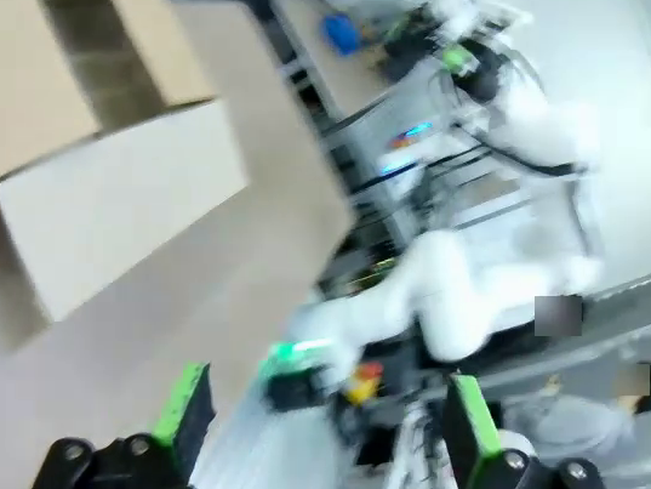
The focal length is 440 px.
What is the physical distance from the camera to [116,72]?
20.84 inches

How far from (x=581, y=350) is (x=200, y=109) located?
349.3 centimetres

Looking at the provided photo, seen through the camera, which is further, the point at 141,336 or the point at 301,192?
the point at 301,192

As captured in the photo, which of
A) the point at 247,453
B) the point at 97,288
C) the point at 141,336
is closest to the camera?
the point at 97,288

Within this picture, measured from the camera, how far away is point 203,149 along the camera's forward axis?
494mm

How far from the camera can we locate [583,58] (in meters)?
2.57

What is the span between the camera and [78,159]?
0.34 m

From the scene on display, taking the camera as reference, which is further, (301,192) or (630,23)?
(630,23)

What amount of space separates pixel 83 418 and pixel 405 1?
3.16m

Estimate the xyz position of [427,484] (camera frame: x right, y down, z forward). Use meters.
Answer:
(0.273, 0.622, 1.010)

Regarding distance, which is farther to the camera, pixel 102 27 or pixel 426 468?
pixel 426 468

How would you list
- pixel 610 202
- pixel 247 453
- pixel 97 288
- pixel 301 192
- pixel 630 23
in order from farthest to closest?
pixel 610 202
pixel 630 23
pixel 301 192
pixel 247 453
pixel 97 288

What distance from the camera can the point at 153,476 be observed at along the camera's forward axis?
79 mm

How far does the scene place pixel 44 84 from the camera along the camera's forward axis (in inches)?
12.05

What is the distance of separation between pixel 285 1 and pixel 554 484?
6.076 feet

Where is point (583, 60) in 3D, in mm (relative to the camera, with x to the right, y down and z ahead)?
(1846, -1334, 2572)

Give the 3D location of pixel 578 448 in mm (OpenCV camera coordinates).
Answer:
(1102, 852, 1525)

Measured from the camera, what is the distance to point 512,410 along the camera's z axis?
1.79 meters

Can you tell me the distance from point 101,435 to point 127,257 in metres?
0.18

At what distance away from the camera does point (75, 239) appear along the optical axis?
322 mm

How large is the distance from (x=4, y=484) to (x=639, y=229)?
3936mm

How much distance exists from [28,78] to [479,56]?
0.54 m

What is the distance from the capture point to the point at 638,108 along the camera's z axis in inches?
101.08
